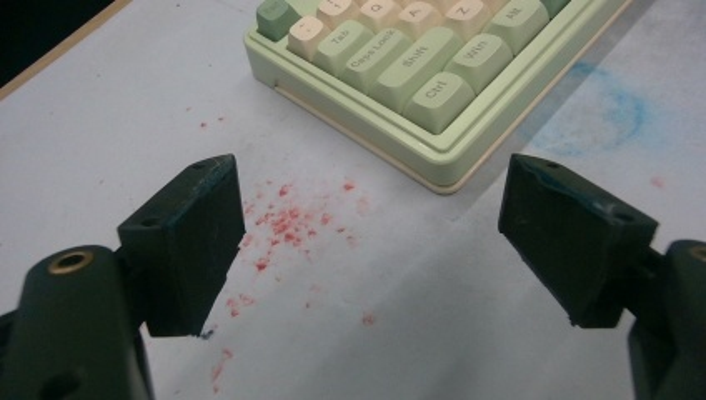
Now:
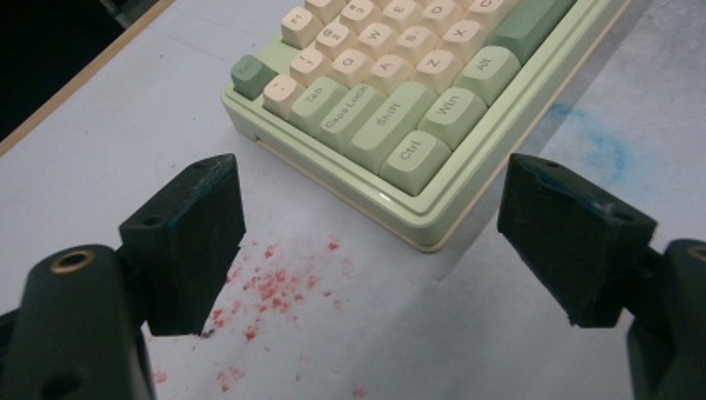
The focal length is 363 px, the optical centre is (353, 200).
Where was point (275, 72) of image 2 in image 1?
[300, 15]
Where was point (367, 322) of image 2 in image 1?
[379, 256]
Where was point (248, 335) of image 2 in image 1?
[259, 266]
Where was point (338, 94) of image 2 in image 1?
[365, 37]
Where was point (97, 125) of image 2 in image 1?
[109, 69]
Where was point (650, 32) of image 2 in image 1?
out of view
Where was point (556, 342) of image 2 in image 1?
hidden
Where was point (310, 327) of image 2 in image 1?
[322, 260]
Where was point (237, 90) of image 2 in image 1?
[260, 32]
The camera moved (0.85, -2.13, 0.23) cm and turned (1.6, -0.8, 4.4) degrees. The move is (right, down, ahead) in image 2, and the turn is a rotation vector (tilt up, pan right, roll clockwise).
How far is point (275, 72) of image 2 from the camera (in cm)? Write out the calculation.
In image 1: (300, 15)
Lens distortion: small
Without the rotation = (300, 15) rotated by (-1.6, 0.8, -4.4) degrees = (292, 32)
Disparity in y = 32 - 72 = -40 px
Pixels from centre = 32 - 200 = -168 px
Depth = (focal length * move down - pixels from centre * move ahead) / disparity = (363 * (-2.13) - (-168) * 0.23) / (-40) = (-773.19 - (-38.64)) / (-40) = -734.55 / (-40) = 18.4 cm
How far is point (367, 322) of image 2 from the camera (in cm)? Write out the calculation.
In image 1: (379, 256)
Lens distortion: small
Without the rotation = (379, 256) rotated by (-1.6, 0.8, -4.4) degrees = (389, 264)
Disparity in y = 264 - 322 = -58 px
Pixels from centre = 264 - 200 = 64 px
Depth = (focal length * move down - pixels from centre * move ahead) / disparity = (363 * (-2.13) - 64 * 0.23) / (-58) = (-773.19 - 14.72) / (-58) = -787.91 / (-58) = 13.6 cm
